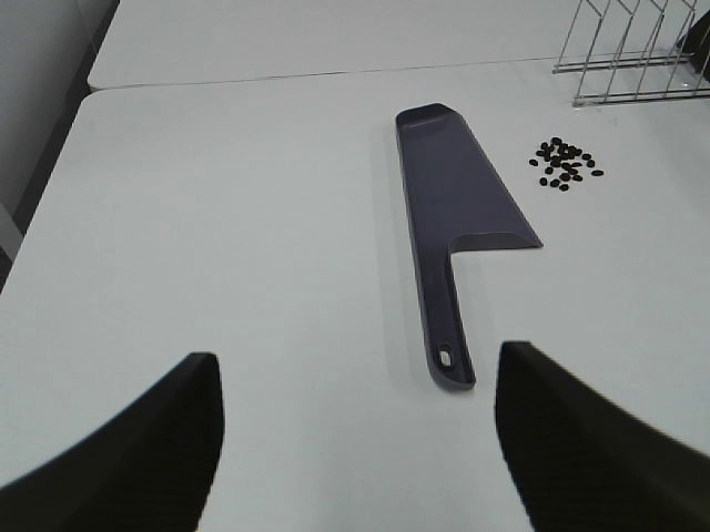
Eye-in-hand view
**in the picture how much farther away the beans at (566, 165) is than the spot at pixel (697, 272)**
8.5cm.

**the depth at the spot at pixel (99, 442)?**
Roughly 8.2cm from the viewpoint.

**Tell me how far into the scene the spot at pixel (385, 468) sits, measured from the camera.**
Around 34.7cm.

